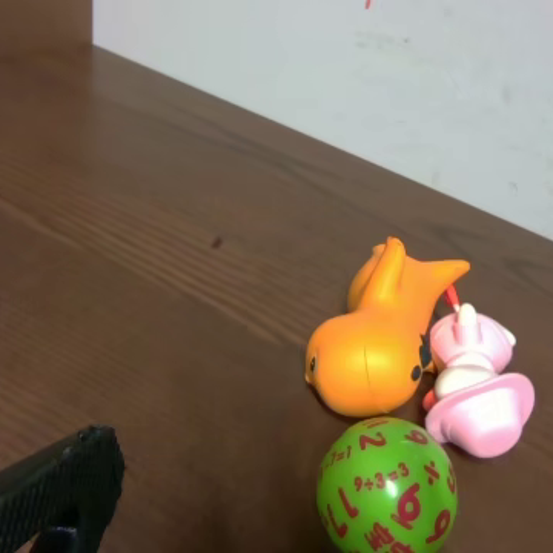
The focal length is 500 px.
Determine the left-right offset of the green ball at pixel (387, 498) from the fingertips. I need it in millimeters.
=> 17 mm to the right.
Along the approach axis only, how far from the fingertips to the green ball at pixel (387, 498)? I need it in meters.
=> 0.078 m.
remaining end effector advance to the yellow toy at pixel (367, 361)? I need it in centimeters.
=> 15.6 cm.
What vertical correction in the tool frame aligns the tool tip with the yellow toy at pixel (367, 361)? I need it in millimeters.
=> 90 mm down.
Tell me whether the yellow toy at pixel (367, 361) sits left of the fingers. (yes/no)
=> No.
